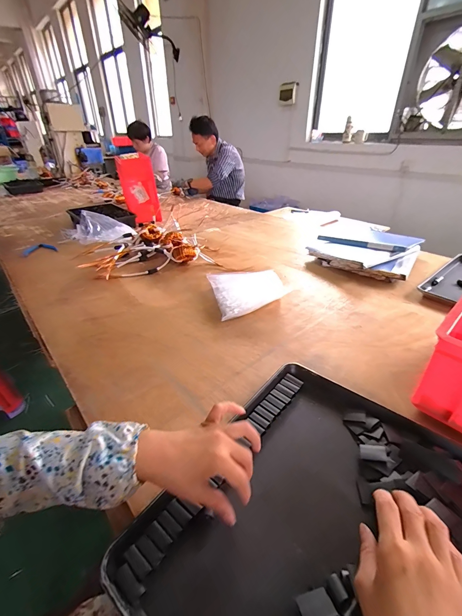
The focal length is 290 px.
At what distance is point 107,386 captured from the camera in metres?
0.533

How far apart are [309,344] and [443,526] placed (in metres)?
0.386

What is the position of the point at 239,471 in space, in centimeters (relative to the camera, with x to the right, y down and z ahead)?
(1.0, 18.3, 32.0)

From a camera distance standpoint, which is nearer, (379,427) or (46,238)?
(379,427)

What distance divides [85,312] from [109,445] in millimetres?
540

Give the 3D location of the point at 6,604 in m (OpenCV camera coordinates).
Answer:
(-0.649, 0.857, 0.828)

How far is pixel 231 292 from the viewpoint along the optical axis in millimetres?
757

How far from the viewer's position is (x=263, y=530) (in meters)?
0.341

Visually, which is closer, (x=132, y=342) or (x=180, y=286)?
(x=132, y=342)

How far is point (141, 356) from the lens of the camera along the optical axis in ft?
1.958

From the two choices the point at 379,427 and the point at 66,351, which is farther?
the point at 66,351

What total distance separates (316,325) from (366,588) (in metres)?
0.490

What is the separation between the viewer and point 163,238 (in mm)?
1082

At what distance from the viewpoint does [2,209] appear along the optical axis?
68.49 inches

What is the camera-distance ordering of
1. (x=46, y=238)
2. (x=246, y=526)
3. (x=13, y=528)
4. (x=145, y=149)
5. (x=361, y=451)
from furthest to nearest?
1. (x=145, y=149)
2. (x=46, y=238)
3. (x=13, y=528)
4. (x=361, y=451)
5. (x=246, y=526)

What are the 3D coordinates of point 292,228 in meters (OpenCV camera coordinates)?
(0.314, -0.408, 1.464)

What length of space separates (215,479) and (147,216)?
136.2 centimetres

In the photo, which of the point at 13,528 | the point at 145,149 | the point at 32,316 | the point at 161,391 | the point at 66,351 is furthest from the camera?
the point at 145,149

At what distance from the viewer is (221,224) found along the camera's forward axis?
146.9 centimetres

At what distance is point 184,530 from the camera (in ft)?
1.086

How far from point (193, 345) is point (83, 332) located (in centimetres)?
27.1

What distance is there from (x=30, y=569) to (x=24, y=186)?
2.388m

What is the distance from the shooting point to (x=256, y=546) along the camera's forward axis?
12.98 inches
